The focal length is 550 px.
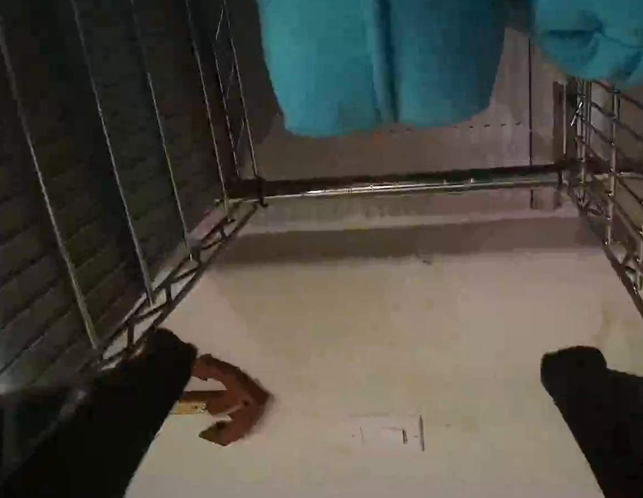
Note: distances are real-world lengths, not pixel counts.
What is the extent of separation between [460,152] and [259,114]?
0.258 metres

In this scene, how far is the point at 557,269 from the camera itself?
2.151ft

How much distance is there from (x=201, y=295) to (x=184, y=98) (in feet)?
1.167

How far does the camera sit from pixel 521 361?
28.28 inches

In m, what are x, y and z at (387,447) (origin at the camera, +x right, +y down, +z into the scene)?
(0.099, 0.306, 0.832)

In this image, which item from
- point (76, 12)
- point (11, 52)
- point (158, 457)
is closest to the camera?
point (11, 52)

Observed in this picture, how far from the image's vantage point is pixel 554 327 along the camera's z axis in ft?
2.259

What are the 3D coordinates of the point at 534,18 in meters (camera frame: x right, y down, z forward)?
(0.071, -0.077, 0.170)

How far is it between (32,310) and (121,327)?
8.8 cm

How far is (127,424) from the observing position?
3.72 inches

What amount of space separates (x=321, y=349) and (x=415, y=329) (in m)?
0.140

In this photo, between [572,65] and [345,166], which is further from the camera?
[345,166]

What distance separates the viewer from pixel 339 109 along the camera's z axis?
18.0 cm

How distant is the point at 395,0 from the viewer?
154 millimetres

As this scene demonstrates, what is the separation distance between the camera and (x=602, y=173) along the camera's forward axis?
0.443 m

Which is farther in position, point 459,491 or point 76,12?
point 459,491

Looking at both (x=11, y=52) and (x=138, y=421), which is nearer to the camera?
(x=138, y=421)

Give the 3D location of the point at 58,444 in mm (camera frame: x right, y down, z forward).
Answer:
(-38, 28, 78)

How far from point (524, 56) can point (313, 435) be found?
24.51 inches

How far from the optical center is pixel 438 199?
0.697 m

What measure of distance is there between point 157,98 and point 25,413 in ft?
1.341

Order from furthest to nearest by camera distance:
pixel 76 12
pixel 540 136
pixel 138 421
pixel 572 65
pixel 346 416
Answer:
1. pixel 346 416
2. pixel 540 136
3. pixel 76 12
4. pixel 572 65
5. pixel 138 421

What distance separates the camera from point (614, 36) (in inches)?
6.15
